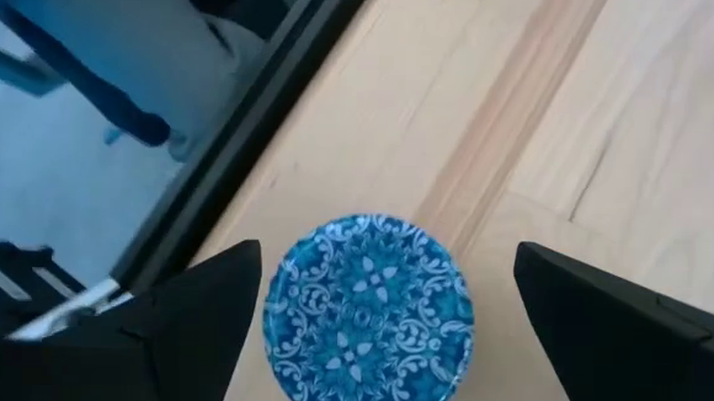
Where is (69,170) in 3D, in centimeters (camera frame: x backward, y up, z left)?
(-100.2, 7.7, 73.2)

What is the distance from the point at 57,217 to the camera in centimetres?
97.8

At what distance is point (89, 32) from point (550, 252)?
1.710 ft

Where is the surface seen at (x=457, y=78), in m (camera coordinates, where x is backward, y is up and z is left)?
(-0.170, 0.053, -0.043)

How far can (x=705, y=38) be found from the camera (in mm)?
158

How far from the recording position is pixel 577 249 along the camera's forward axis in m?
0.148

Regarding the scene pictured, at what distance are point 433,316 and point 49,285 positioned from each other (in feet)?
1.152

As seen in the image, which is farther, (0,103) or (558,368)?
(0,103)

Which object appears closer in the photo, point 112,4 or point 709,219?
point 709,219

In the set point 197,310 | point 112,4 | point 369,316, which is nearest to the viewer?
point 197,310

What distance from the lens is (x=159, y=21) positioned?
0.418 meters

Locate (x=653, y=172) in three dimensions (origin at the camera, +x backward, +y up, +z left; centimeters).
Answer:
(-15.0, 1.0, -11.2)

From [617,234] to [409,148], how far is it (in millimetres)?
84

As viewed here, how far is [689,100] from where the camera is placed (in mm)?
154

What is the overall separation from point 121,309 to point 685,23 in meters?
0.217

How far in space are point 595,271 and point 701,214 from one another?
0.309 ft

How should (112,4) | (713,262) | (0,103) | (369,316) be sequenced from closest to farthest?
(369,316)
(713,262)
(112,4)
(0,103)

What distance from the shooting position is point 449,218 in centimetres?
15.7

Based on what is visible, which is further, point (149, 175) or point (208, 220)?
point (149, 175)

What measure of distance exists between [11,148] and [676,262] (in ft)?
4.566

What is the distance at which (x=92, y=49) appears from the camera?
1.439 ft

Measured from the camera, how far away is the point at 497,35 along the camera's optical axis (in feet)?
0.565

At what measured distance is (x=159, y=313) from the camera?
2.56 inches
